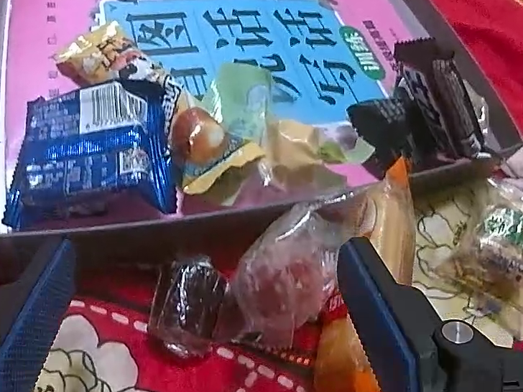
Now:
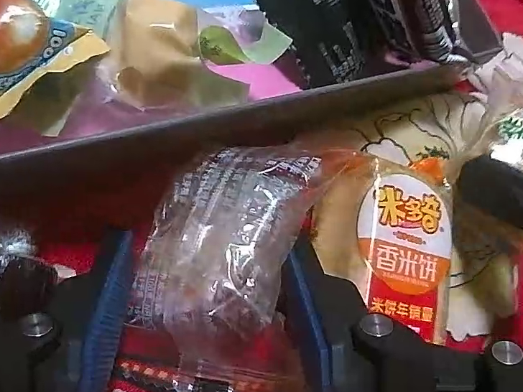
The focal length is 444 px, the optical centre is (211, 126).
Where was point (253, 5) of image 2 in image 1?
[347, 122]
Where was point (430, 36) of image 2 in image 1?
[464, 141]
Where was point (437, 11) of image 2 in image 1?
[469, 124]
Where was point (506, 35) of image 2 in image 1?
out of view
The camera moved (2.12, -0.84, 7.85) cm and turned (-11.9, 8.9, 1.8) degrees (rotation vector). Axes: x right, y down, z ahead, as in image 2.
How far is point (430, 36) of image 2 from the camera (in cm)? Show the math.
Same point in image 1: (464, 141)
Lens distortion: too large to triangulate
Depth by eye ≈ 14.3 cm
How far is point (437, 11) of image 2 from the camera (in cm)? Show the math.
Same point in image 1: (469, 124)
Lens distortion: too large to triangulate
Depth by eye ≈ 13.9 cm
